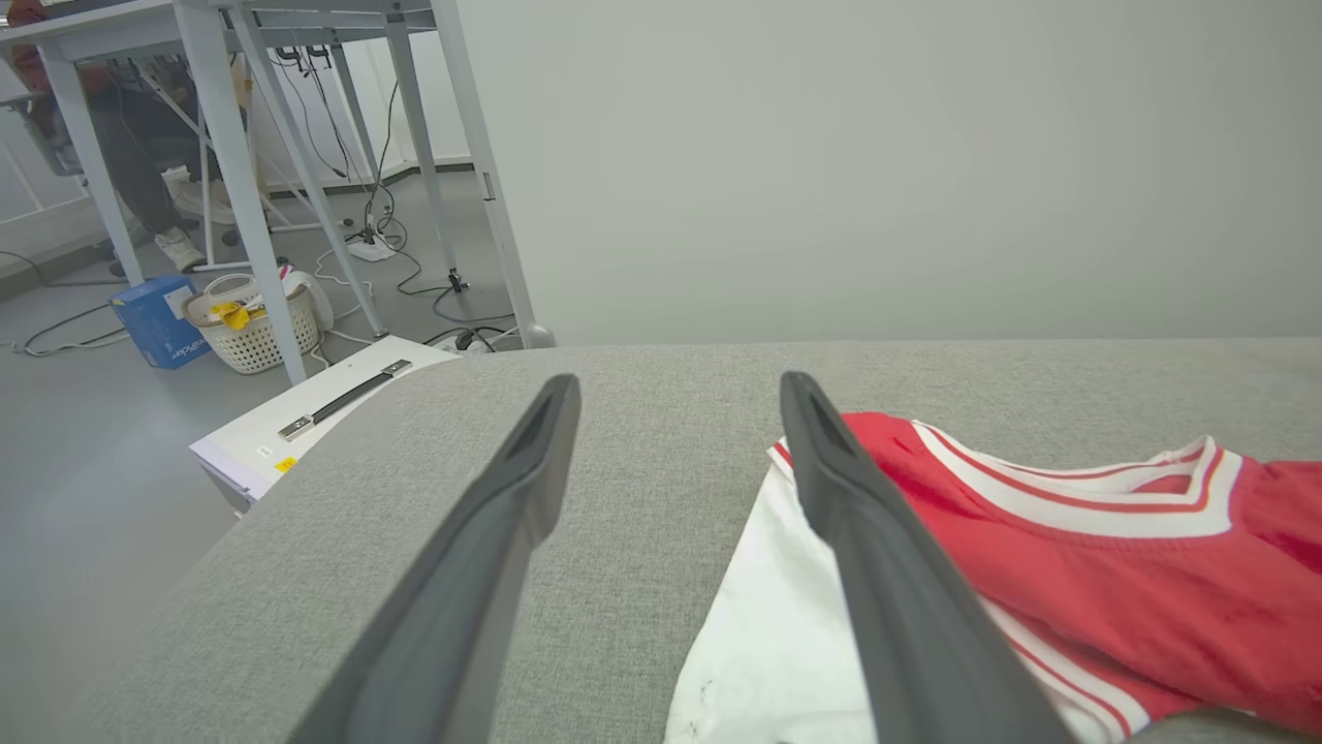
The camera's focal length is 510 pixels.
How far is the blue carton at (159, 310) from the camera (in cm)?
107.0
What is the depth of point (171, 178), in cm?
156.0
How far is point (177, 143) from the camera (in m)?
1.508
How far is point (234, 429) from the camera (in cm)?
63.7
